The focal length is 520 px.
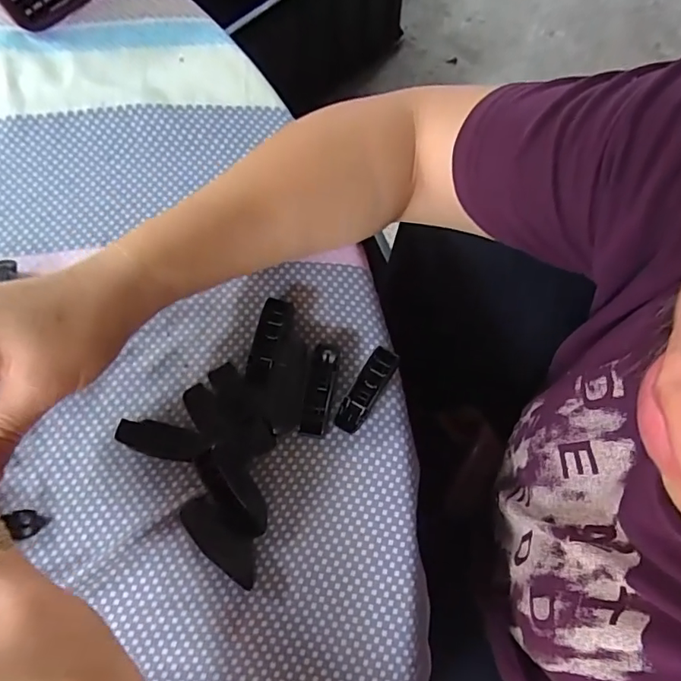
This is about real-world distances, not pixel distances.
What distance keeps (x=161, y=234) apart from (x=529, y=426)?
0.250m

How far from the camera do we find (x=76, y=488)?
29.5cm

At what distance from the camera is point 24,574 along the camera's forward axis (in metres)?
0.190

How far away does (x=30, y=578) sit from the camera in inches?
7.49

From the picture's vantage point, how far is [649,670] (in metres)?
0.195

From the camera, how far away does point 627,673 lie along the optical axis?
0.203 m

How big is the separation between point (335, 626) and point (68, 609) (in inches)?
5.32

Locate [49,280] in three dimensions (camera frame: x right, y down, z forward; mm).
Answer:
(-123, -24, 228)

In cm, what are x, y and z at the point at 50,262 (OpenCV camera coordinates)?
(-18.5, -4.8, 34.7)

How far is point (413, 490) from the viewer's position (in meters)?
0.292

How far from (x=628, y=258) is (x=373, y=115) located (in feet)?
0.541

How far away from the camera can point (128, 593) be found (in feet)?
0.893

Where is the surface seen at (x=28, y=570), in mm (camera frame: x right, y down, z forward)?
(-117, 87, 192)

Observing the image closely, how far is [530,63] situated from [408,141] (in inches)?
54.68

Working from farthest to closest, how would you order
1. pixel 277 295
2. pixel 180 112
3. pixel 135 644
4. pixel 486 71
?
1. pixel 486 71
2. pixel 180 112
3. pixel 277 295
4. pixel 135 644

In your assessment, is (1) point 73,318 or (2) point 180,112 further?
(2) point 180,112

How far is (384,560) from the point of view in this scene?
277mm

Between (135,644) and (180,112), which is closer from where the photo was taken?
(135,644)

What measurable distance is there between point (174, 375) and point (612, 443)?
25.2 cm

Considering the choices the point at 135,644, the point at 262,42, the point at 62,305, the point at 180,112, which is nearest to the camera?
the point at 62,305

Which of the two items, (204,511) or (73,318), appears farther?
(204,511)

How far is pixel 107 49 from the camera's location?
0.410 meters

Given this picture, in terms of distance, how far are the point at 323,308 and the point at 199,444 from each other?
0.368 feet
